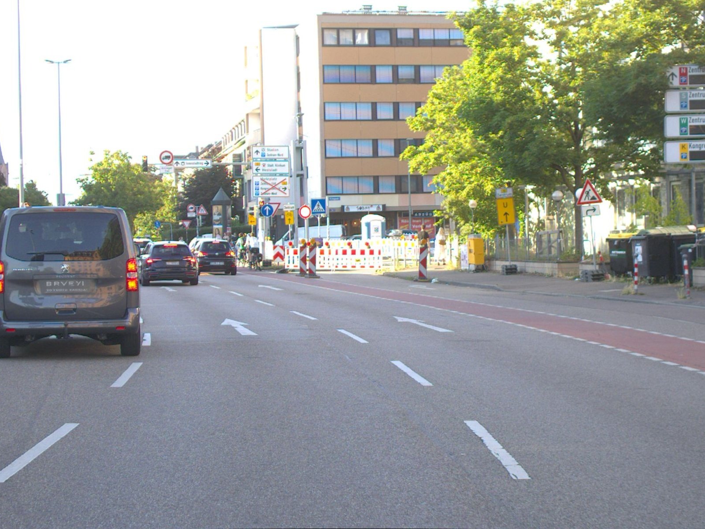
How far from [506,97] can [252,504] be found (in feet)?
137

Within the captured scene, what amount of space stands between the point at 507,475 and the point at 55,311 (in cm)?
949

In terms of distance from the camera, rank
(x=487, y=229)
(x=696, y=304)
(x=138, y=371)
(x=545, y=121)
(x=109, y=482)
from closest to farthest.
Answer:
(x=109, y=482) → (x=138, y=371) → (x=696, y=304) → (x=545, y=121) → (x=487, y=229)

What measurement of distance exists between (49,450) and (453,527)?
3.85m

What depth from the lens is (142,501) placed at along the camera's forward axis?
8678mm

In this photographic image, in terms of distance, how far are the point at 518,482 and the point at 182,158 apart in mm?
68136

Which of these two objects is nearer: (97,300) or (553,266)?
(97,300)

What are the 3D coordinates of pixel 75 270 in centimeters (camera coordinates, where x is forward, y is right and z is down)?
(1788, -328, 6)

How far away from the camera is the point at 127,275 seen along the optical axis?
18027 mm

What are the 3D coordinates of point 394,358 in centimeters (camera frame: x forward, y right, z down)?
(1848, 51, 114)

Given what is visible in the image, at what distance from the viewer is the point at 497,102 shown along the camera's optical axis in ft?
163

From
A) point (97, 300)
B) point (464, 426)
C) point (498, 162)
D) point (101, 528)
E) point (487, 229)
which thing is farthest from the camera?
point (487, 229)

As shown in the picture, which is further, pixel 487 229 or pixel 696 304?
pixel 487 229

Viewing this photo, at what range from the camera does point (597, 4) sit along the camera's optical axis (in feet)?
160

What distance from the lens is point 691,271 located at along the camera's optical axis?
40.4 metres

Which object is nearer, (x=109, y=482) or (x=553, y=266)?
(x=109, y=482)

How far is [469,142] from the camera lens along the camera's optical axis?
5595cm

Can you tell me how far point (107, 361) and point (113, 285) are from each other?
35.4 inches

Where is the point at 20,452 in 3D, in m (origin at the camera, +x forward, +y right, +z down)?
(10.51, -2.32, 1.30)

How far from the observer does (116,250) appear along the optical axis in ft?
59.5

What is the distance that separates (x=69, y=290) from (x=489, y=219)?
151 ft

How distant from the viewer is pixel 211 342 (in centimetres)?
2133

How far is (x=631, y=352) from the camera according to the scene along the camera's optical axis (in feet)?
63.2
